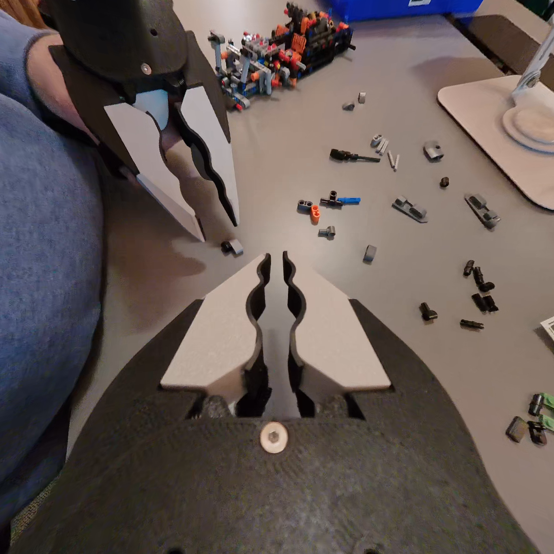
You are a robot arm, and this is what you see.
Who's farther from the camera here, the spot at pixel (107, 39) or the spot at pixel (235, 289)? the spot at pixel (107, 39)
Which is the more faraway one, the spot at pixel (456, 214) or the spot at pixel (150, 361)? the spot at pixel (456, 214)
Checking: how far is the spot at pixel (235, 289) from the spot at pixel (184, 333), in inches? 1 in
